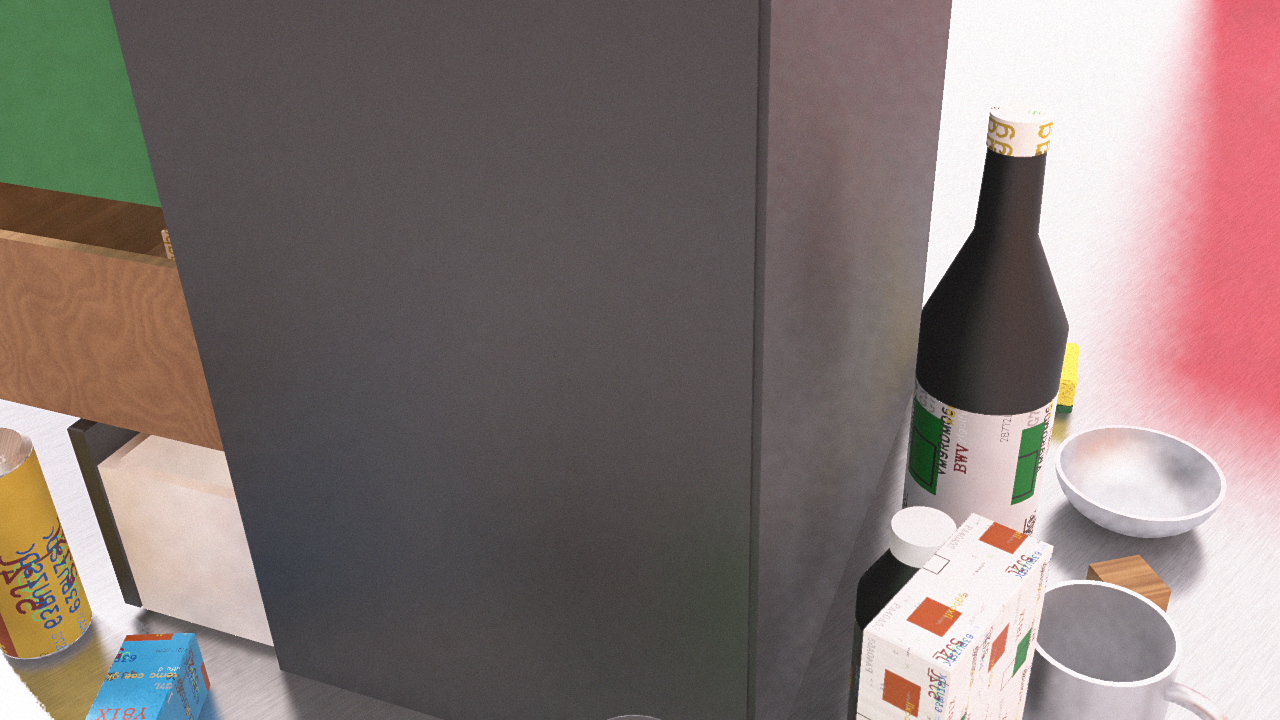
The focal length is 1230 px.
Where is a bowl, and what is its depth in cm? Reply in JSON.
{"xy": [1139, 480], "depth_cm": 82.2}
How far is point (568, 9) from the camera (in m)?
0.43
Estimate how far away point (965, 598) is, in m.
0.49
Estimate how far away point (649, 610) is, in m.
0.57
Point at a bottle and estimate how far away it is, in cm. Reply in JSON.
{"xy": [992, 345], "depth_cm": 62.0}
